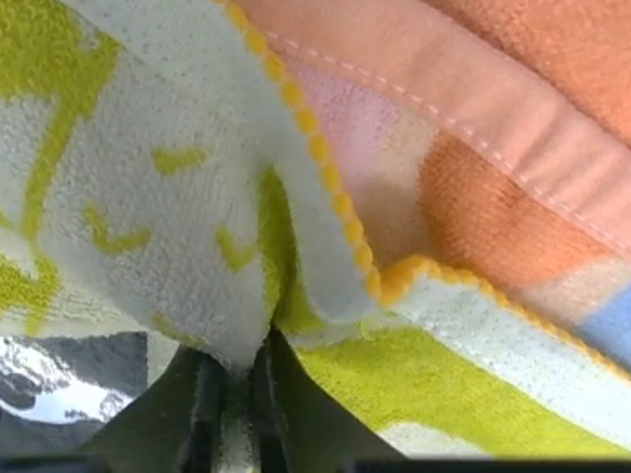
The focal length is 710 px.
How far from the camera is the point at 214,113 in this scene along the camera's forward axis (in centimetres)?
11.3

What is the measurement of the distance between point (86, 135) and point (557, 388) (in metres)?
0.113

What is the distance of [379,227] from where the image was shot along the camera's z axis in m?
0.142

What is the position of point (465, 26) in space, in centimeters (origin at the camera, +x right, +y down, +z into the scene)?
(2.6, -3.7, 12.8)

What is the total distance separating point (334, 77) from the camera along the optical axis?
123mm

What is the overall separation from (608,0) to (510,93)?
22 mm

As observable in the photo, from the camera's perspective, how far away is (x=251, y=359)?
12.0cm

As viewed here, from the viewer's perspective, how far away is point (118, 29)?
0.348ft

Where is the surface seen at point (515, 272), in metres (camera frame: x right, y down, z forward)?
(0.040, 0.007, 0.149)

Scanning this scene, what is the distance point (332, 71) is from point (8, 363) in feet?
0.423

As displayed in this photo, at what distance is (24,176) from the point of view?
0.112m

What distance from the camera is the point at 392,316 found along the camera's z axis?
0.467ft

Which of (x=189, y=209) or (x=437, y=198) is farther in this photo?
(x=437, y=198)

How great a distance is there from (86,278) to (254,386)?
0.034m

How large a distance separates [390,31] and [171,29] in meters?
0.038

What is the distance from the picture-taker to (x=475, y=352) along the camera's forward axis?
151mm

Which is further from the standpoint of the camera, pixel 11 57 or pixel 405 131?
pixel 405 131

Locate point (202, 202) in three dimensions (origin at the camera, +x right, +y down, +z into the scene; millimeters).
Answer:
(-18, -6, 114)

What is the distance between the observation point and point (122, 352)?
7.56 inches
